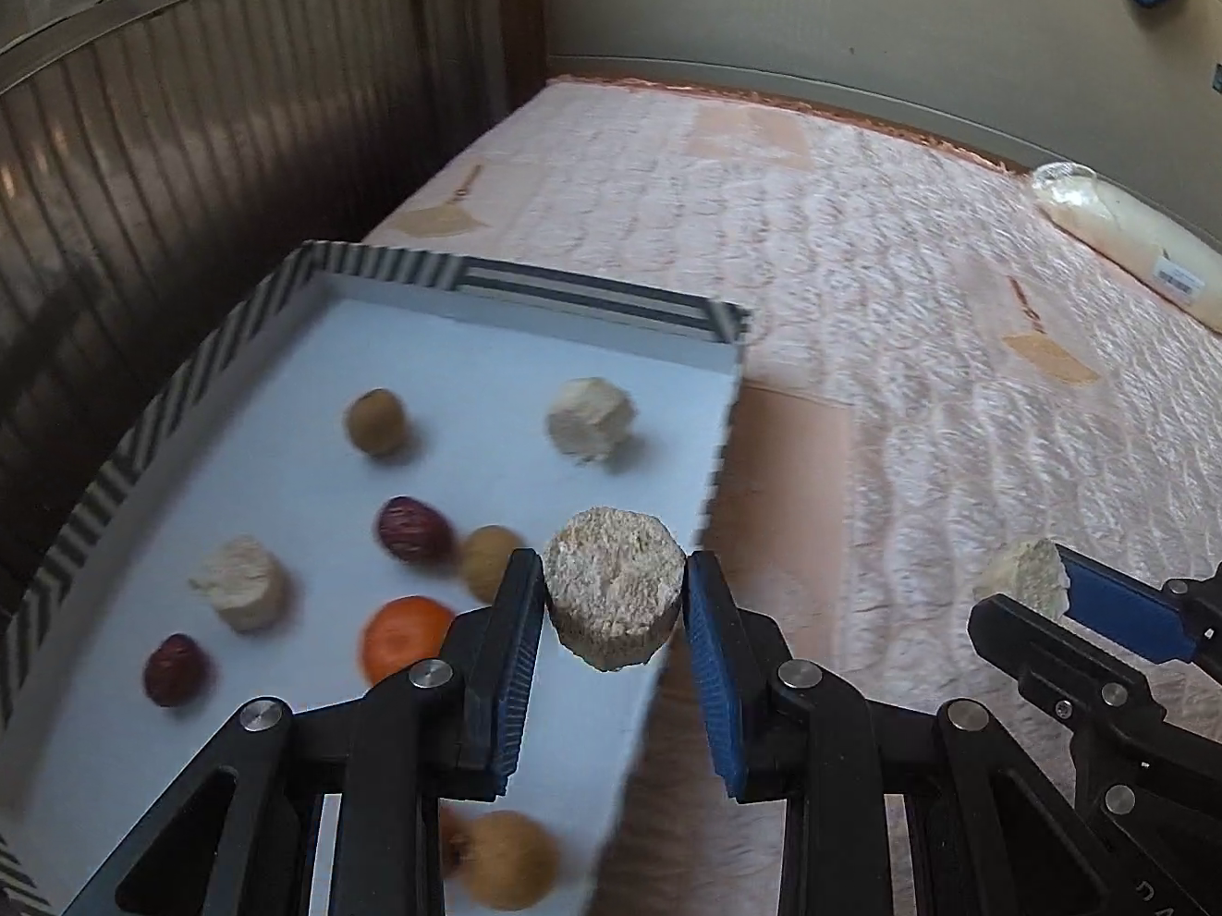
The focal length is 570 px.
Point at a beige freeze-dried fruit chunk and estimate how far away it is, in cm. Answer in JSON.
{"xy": [613, 600], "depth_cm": 10.8}
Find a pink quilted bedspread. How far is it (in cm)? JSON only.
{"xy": [940, 311], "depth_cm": 28.0}
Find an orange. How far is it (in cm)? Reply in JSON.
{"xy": [405, 640], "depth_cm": 13.9}
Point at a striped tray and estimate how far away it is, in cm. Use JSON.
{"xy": [155, 422], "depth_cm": 18.5}
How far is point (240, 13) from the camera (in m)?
0.252
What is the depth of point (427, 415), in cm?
22.5
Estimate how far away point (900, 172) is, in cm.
40.6
